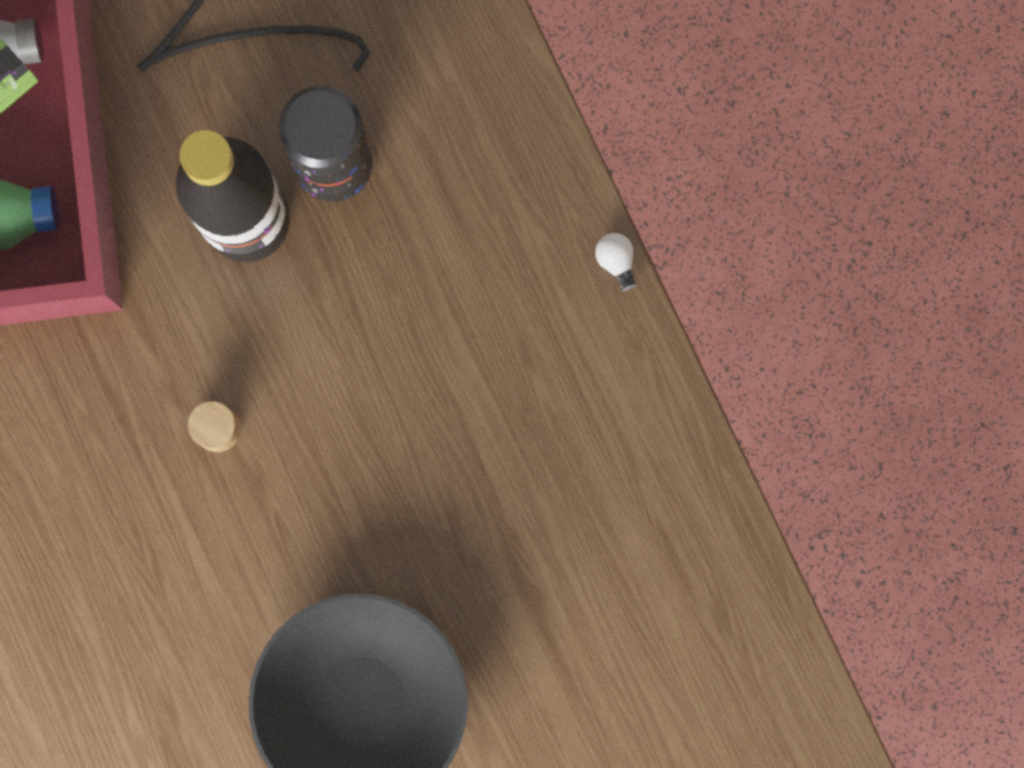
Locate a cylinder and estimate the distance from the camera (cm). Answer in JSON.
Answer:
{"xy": [214, 426], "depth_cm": 160.1}

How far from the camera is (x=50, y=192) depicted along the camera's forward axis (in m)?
1.615

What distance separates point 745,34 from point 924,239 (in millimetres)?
264

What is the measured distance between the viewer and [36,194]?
1.613 m

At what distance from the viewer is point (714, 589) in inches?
64.12

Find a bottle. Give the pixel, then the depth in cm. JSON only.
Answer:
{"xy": [231, 196], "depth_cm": 147.8}

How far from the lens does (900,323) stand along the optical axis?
2.301m

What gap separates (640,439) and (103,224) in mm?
390

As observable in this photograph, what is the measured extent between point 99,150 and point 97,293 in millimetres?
115

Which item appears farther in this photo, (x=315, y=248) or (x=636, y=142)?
(x=636, y=142)

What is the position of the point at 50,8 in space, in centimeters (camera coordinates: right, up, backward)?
(-32.0, 26.0, -166.2)

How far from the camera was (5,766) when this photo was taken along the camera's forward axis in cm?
161.5

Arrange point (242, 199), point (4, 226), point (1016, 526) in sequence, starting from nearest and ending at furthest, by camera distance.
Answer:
point (242, 199) < point (4, 226) < point (1016, 526)

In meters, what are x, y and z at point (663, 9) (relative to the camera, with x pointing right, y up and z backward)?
(0.147, 0.364, -2.329)

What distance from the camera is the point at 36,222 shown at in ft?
5.291

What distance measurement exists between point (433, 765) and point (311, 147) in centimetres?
41.3

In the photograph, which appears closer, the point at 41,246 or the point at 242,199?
the point at 242,199

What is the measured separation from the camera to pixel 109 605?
1626 millimetres

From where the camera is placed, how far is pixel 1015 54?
232.6cm
